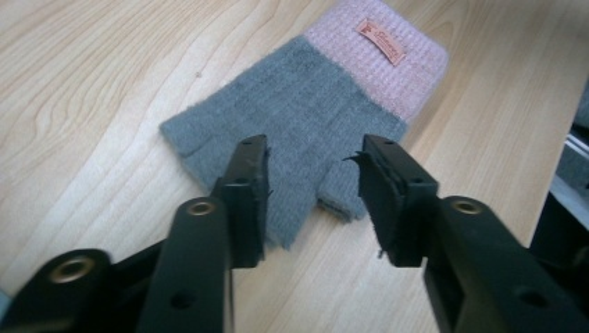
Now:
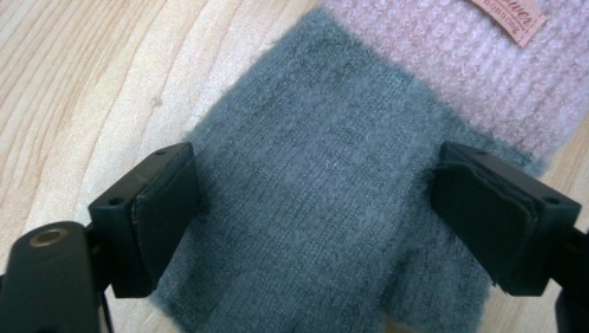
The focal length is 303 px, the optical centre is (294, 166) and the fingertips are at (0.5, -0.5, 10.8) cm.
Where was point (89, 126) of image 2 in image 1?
[155, 82]
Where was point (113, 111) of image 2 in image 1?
[170, 76]
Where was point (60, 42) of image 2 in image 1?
[143, 33]
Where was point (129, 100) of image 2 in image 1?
[182, 71]
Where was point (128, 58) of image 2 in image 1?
[184, 49]
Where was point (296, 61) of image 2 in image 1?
[286, 59]
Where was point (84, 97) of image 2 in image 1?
[154, 65]
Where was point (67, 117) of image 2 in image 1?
[142, 74]
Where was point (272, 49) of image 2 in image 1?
[274, 52]
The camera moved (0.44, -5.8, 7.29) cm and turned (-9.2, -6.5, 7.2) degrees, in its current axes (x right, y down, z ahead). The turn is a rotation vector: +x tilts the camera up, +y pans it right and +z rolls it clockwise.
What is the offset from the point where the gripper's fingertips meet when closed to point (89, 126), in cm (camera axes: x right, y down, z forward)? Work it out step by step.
Match in image 1: (155, 82)
Lens distortion: small
With the camera's turn undone = (155, 82) rotated by (9.2, 6.5, -7.2) degrees = (176, 49)
Disparity in x = 176 - 89 = 87 px
Pixels from centre = 176 - 294 = -118 px
Depth = (focal length · move right - pixels from centre · move ahead) / disparity = (303 · 0.44 - (-118) · 7.29) / 87 = (133.32 - (-860.22)) / 87 = 993.54 / 87 = 11.4 cm
Right of the camera = (x - centre x) · depth / focal length = (89 - 294) · 11.4 / 303 = -7.7 cm
Down from the camera = (y - centre y) · depth / focal length = (126 - 166) · 11.4 / 303 = -1.5 cm
Offset = (right, down, depth) - fingertips = (-7.7, -1.5, 11.4) - (0.5, -0.5, 10.8) = (-8.2, -1.0, 0.6) cm
Between the fingers? no
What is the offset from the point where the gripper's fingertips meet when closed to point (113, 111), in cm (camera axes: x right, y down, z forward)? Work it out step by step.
Match in image 1: (170, 76)
Lens distortion: small
With the camera's turn undone = (170, 76) rotated by (9.2, 6.5, -7.2) degrees = (189, 40)
Disparity in x = 189 - 113 = 76 px
Pixels from centre = 189 - 294 = -105 px
Depth = (focal length · move right - pixels from centre · move ahead) / disparity = (303 · 0.44 - (-105) · 7.29) / 76 = (133.32 - (-765.45)) / 76 = 898.77 / 76 = 11.8 cm
Right of the camera = (x - centre x) · depth / focal length = (113 - 294) · 11.8 / 303 = -7.0 cm
Down from the camera = (y - centre y) · depth / focal length = (111 - 166) · 11.8 / 303 = -2.1 cm
Offset = (right, down, depth) - fingertips = (-7.0, -2.1, 11.8) - (0.5, -0.5, 10.8) = (-7.5, -1.6, 1.0) cm
Between the fingers? no
